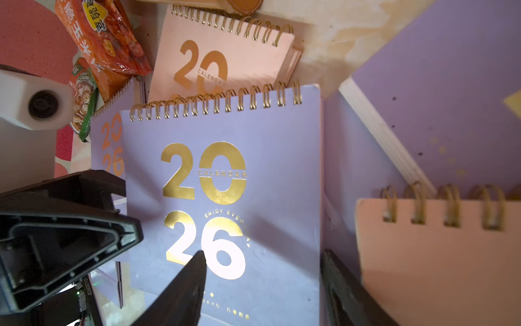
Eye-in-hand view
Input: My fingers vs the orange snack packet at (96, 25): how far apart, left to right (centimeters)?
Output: Left by 18.2 cm.
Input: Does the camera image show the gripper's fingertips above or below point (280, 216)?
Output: Below.
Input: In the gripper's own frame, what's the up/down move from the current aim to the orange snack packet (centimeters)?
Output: Up by 11.9 cm.
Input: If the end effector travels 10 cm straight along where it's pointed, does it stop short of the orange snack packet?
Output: Yes.
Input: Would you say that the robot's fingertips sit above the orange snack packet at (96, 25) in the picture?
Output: No.
